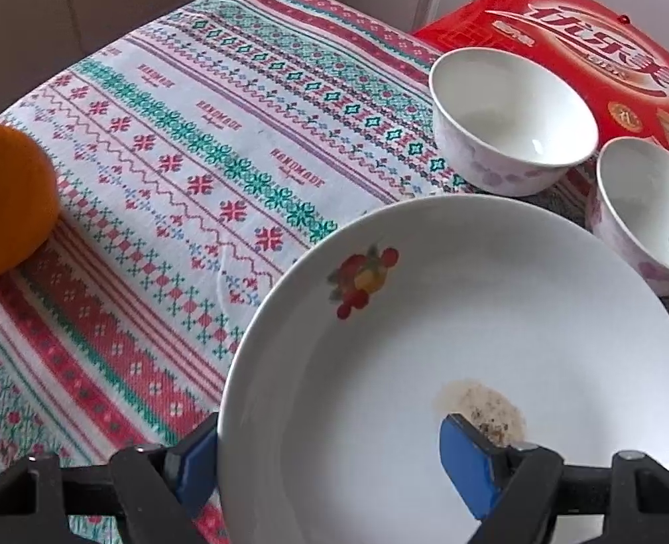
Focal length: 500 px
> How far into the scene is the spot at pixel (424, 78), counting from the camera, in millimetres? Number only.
353
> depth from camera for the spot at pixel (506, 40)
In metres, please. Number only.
0.419
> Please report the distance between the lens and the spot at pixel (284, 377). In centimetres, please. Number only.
14.9
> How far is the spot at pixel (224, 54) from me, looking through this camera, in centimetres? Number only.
34.8
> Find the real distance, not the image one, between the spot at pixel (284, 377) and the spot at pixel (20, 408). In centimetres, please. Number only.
15.3
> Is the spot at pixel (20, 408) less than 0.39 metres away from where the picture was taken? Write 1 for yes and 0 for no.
1
